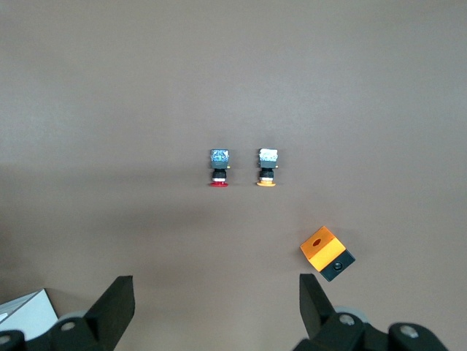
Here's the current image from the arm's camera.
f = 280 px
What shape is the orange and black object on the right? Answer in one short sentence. It is a boxy, rectangular block.
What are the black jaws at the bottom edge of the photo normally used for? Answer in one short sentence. They are used for gripping and holding objects.
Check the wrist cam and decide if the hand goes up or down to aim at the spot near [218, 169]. up
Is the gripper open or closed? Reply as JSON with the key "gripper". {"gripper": "open"}
